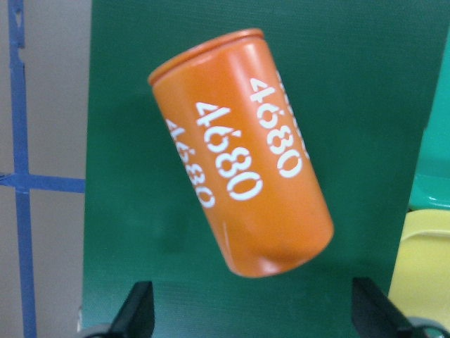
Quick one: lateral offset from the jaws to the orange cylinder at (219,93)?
Left 1.4 cm.
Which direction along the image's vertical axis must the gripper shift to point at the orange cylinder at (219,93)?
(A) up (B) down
A
